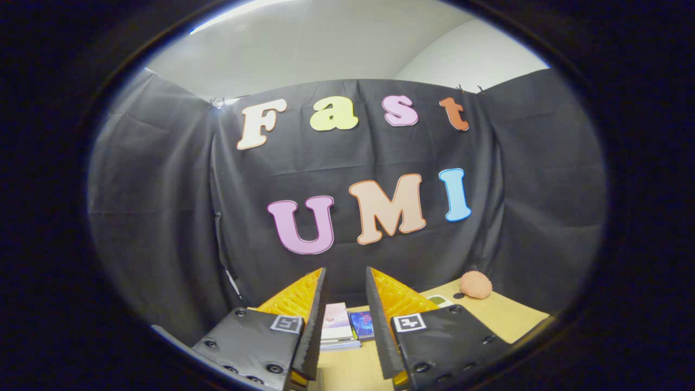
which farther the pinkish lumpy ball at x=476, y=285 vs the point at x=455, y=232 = the point at x=455, y=232
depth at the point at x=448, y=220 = 90 cm
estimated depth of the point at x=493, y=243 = 89 cm
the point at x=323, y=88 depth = 81 cm
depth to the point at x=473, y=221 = 89 cm
